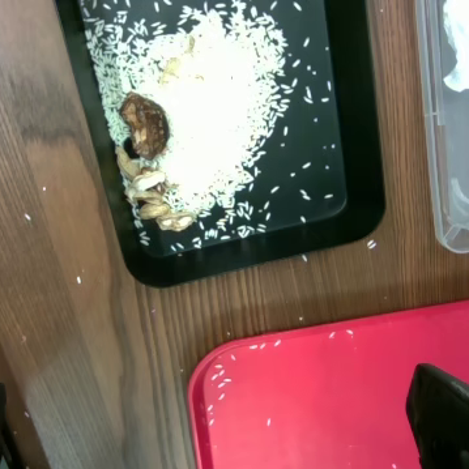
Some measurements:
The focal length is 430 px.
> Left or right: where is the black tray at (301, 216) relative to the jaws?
Right.
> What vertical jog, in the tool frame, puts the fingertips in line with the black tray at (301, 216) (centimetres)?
Down: 6.2 centimetres.
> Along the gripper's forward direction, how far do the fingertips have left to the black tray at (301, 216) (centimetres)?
24.1 centimetres.
